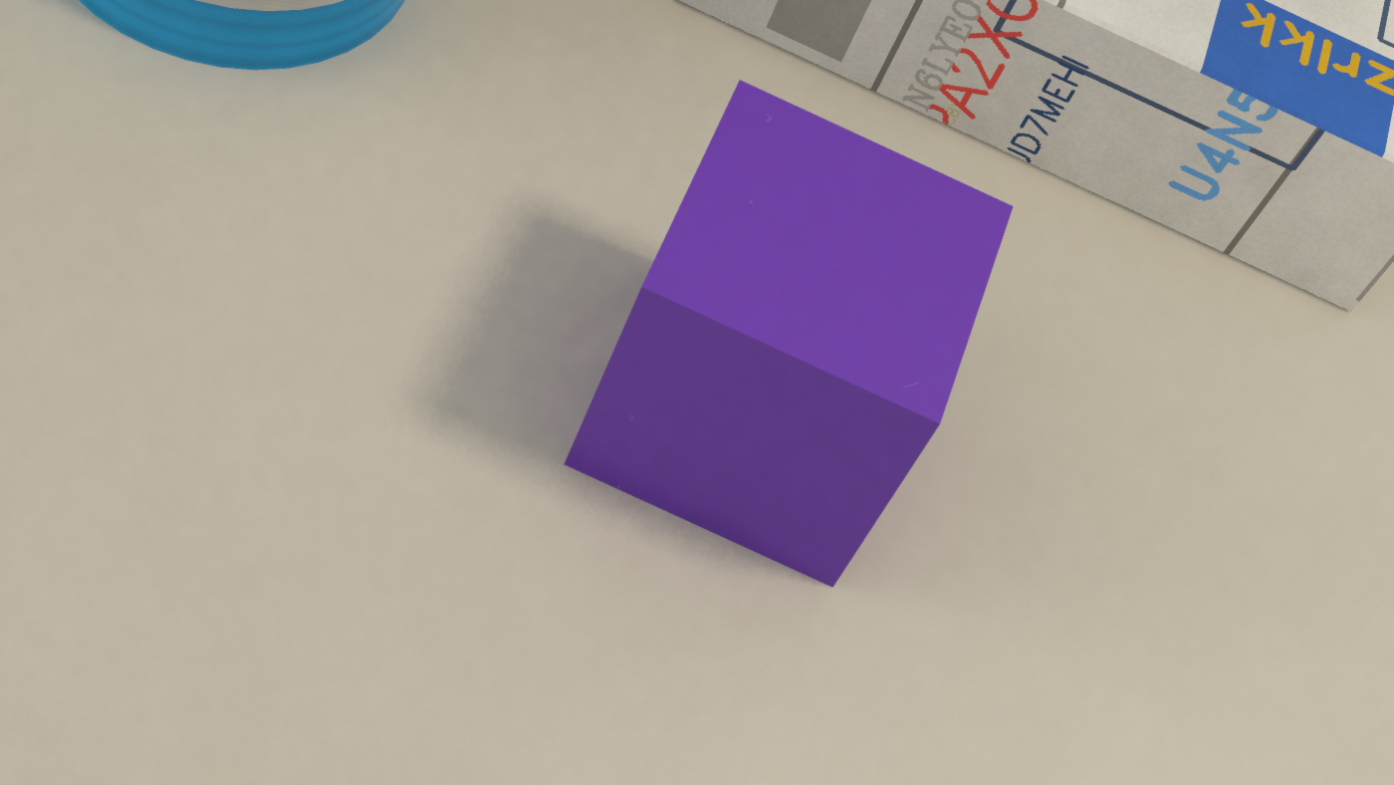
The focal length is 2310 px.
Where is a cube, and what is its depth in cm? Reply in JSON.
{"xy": [793, 336], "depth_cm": 34.0}
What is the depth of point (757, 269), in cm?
34.5
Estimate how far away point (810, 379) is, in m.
0.340
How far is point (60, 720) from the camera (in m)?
0.325
